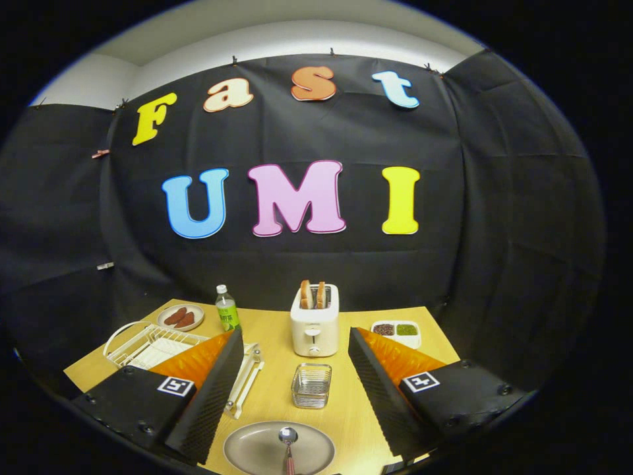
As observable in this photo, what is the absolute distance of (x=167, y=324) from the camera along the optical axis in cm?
58.6

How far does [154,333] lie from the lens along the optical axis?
1.632ft

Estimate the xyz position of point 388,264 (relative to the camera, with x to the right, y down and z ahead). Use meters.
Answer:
(0.295, 0.124, 0.840)

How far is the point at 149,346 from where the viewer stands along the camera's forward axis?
1.439ft

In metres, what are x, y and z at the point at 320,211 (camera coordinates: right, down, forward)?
(0.017, -0.111, 0.799)

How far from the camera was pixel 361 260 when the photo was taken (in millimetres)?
835

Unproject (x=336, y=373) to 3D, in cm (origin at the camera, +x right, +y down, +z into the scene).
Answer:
(6.0, 39.1, 44.0)

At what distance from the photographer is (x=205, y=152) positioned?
29.60 inches

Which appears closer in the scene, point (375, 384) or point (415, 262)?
point (375, 384)

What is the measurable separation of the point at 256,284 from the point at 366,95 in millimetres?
1046

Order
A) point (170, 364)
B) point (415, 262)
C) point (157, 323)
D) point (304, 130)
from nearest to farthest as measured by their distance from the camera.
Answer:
point (170, 364), point (157, 323), point (304, 130), point (415, 262)

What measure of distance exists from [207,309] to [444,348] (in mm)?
873

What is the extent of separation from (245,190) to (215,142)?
0.947ft

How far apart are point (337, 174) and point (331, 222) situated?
0.691 feet

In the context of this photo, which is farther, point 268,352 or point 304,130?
point 304,130

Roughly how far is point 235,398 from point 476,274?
100.5 centimetres

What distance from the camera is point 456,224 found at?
81.8 cm

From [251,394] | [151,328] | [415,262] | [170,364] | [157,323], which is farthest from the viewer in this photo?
[415,262]

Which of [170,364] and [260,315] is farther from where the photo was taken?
[260,315]

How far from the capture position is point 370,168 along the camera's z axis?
30.54 inches

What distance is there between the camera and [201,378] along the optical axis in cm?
6.8

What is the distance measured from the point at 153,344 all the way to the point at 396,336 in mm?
769

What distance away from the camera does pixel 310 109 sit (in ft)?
2.40
